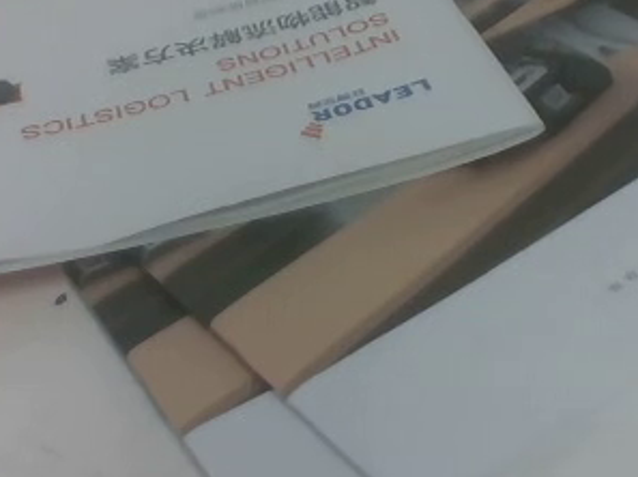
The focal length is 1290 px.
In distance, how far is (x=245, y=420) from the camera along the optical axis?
1.008 ft

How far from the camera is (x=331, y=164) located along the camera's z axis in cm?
37.5

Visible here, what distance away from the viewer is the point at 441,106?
390 millimetres

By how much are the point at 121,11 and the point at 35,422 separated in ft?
0.632

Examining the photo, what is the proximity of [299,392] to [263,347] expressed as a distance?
1.9cm

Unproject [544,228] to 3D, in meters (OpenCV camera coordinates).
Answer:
(0.060, -0.003, 0.345)

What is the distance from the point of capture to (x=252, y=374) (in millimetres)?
319

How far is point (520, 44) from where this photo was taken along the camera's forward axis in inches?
16.29

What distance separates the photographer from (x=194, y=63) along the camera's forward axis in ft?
1.406

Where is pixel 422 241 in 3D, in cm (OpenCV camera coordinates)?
(2.8, 0.1, 34.7)

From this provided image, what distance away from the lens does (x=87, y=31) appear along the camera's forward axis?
45.6cm

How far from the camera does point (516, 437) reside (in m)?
0.293

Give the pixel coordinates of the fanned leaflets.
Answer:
(529, 293)

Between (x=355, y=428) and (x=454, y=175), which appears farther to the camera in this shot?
(x=454, y=175)

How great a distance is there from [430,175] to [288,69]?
74 mm

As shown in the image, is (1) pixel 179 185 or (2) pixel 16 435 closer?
(2) pixel 16 435

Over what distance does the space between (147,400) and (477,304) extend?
86mm
